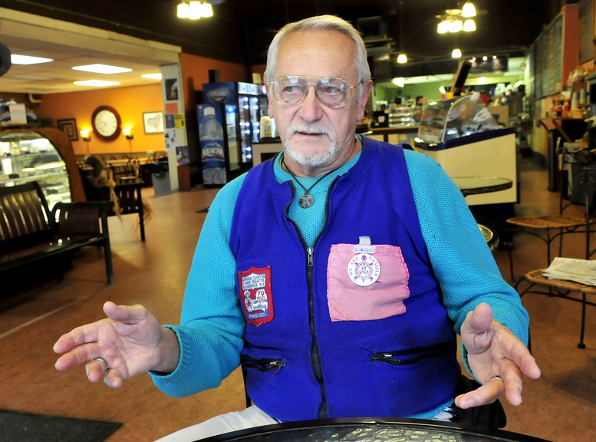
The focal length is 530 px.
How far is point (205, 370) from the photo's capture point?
1.32m

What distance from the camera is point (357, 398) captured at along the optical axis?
1240mm

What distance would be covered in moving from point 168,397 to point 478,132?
12.5ft

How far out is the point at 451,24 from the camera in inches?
447

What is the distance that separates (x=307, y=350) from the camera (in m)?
1.28

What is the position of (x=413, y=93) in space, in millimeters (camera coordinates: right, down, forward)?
(4639, -5115, 21328)

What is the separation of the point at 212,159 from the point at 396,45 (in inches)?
269

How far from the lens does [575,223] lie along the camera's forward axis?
11.8 ft

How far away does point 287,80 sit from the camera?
1.42 m

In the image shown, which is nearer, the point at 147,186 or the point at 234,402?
the point at 234,402

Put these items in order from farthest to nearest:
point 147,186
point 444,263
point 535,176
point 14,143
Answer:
1. point 147,186
2. point 535,176
3. point 14,143
4. point 444,263

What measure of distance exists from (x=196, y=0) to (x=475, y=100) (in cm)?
555

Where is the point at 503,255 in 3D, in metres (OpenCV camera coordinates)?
(1.90, 0.32, 4.91)

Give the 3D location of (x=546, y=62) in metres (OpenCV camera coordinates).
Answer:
(5.47, -3.49, 11.73)

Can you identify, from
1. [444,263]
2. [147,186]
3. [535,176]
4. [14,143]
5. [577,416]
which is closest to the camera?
[444,263]

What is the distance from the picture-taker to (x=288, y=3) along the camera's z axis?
13.5m

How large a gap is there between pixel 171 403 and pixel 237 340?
1408 mm

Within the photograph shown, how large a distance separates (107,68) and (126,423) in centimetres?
1113

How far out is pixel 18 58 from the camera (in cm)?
994

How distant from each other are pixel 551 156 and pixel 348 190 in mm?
7864

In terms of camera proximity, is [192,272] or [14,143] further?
[14,143]

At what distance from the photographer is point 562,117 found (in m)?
7.81

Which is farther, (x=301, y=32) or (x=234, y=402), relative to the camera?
(x=234, y=402)
